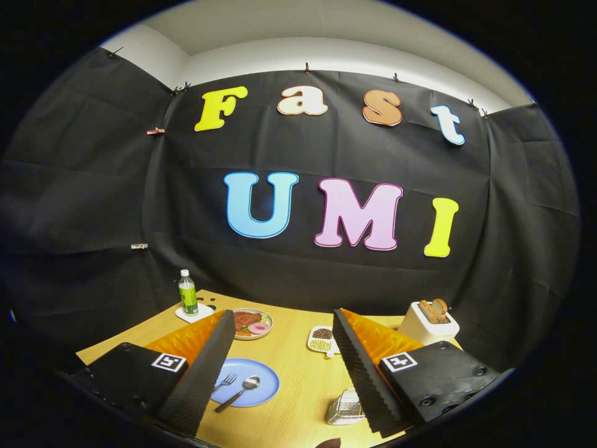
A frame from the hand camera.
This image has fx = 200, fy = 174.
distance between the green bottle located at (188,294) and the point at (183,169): 69 cm.
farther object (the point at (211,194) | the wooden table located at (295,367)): The point at (211,194).
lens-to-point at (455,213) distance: 77 cm.
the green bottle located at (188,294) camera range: 62 cm.
